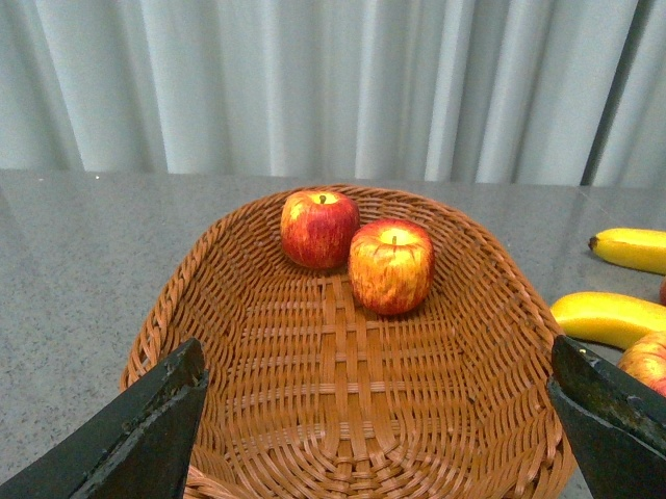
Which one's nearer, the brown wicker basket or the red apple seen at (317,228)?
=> The brown wicker basket.
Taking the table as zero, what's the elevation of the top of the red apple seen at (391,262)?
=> 7.8 centimeters.
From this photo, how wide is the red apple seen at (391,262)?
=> 6.3 centimeters.
